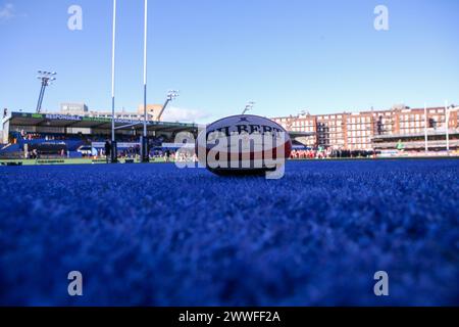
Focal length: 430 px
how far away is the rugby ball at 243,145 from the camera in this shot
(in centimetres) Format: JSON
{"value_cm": 124.9}
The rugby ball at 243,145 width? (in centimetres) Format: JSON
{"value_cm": 17.5}
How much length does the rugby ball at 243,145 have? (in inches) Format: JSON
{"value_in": 11.0}
